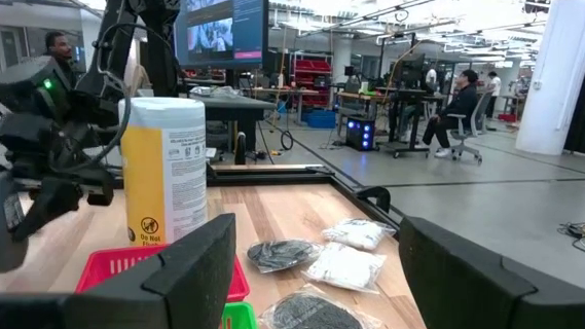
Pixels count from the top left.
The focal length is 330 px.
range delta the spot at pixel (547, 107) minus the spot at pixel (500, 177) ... 1.05 m.
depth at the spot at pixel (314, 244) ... 0.49 m.
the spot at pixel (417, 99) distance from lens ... 5.06 m.
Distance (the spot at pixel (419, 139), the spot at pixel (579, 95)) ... 2.86 m.
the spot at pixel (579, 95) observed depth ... 5.79 m.
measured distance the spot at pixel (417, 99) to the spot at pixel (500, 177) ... 1.57 m.
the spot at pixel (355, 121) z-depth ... 5.45 m.
